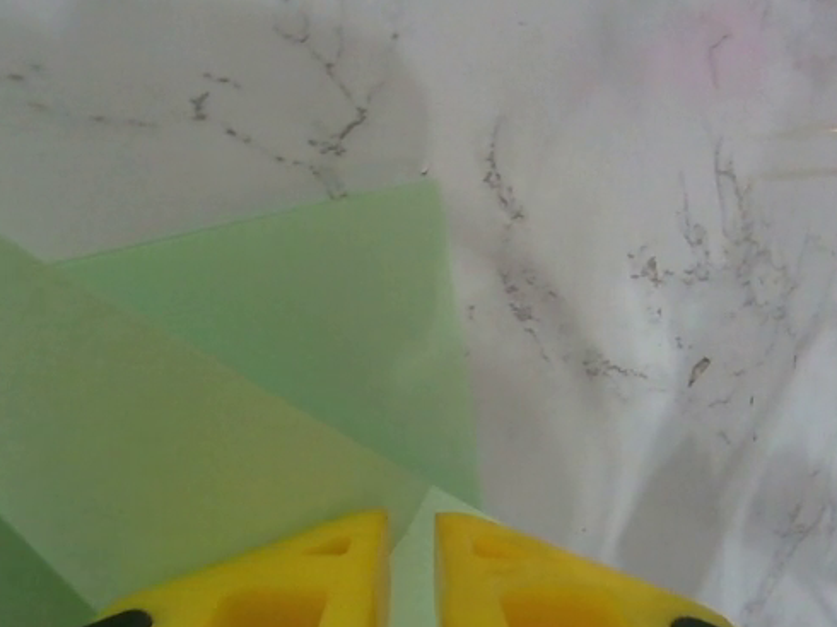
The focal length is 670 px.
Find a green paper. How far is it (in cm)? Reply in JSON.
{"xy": [132, 457], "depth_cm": 7.3}
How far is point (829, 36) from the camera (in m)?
0.25
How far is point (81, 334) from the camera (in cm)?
7.2
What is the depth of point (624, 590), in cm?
6.8
